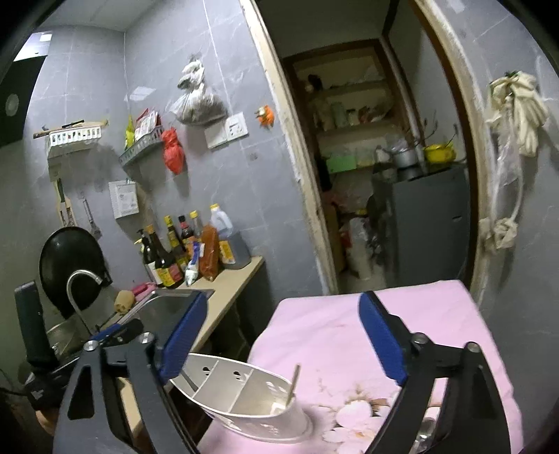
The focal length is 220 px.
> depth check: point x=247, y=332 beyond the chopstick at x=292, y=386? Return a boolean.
True
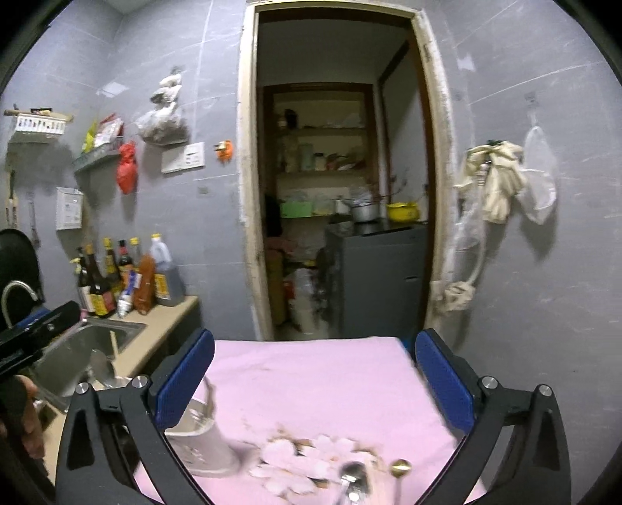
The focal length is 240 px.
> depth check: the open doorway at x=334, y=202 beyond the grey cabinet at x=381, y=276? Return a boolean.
True
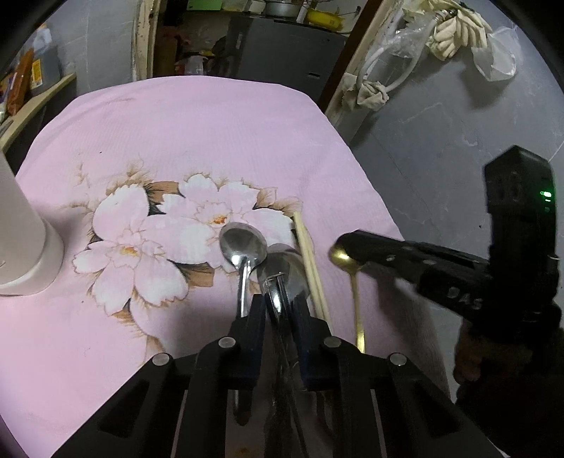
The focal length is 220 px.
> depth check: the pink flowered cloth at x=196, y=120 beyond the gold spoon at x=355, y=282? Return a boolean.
True
